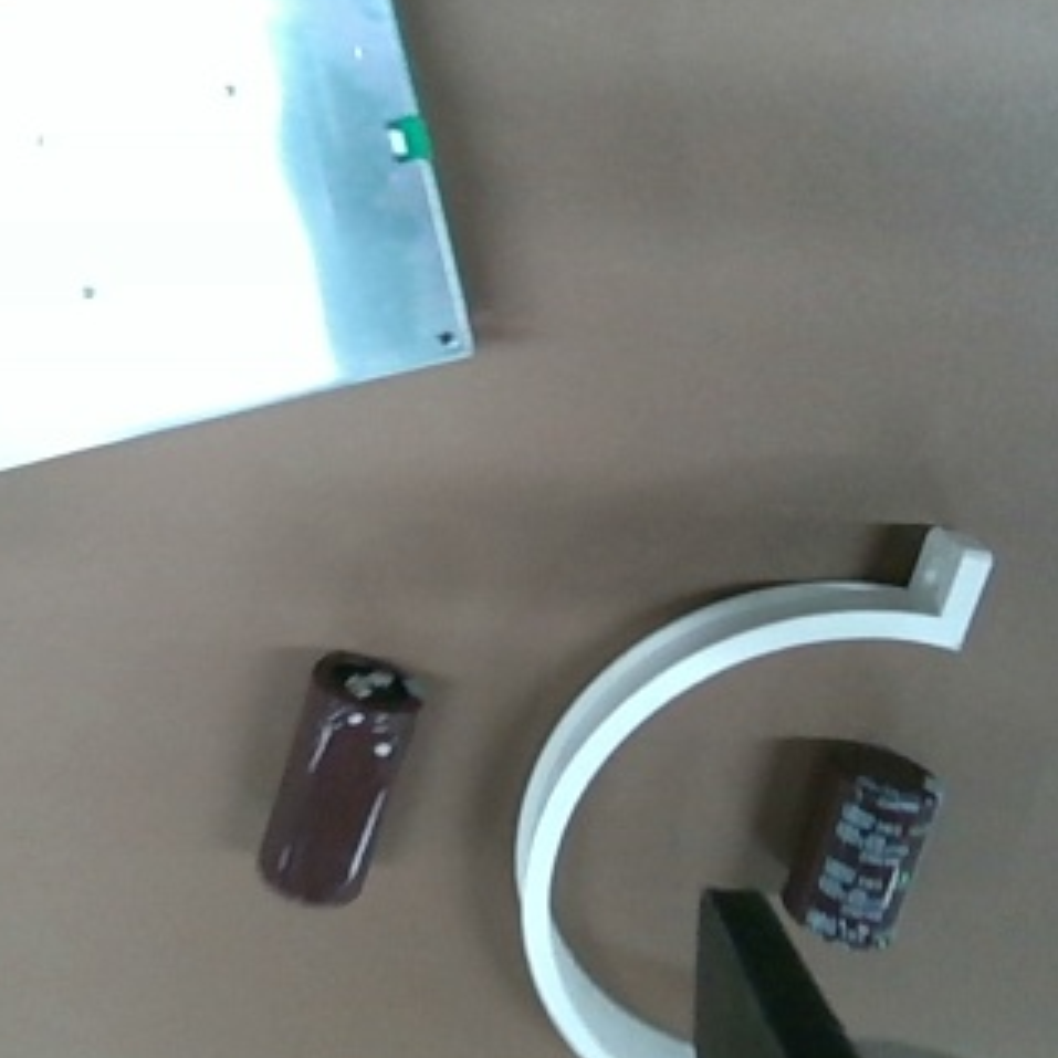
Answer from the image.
Question: Does the dark electrolytic capacitor at <363, 704> stretch wider than 5cm?
Answer: No.

Question: Pick the farther one: the silvery metal plate or the dark electrolytic capacitor at <363, 704>.
Answer: dark electrolytic capacitor

Question: How long is the dark electrolytic capacitor at <363, 704>, in cm? Digits only.
Answer: 6.5

